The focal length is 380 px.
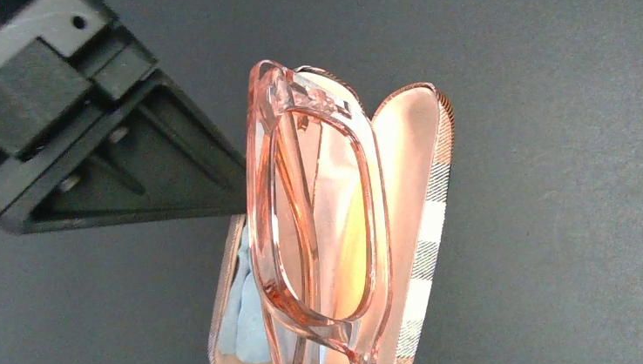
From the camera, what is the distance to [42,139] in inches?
4.44

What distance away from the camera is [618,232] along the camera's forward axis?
0.169m

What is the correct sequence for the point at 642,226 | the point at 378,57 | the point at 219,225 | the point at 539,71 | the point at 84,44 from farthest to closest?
the point at 219,225
the point at 378,57
the point at 539,71
the point at 642,226
the point at 84,44

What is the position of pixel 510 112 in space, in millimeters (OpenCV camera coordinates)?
(97, -36, 194)

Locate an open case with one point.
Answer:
(422,201)

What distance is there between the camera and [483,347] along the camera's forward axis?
0.183 metres

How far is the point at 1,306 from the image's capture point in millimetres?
315

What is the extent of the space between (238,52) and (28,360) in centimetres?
28.6

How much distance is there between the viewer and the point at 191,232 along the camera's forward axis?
0.850 ft

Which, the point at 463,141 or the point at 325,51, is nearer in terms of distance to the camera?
the point at 463,141

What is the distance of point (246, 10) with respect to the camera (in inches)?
10.33

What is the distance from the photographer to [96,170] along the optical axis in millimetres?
131

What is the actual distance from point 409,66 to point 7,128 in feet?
0.596

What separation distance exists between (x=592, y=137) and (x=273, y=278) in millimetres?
173

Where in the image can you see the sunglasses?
(324, 227)

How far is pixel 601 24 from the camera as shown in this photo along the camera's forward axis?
184 mm

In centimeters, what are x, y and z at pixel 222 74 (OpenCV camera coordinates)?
(-6.8, -7.3, 26.3)

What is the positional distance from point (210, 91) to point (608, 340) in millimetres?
266

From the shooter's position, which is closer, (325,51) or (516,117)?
(516,117)
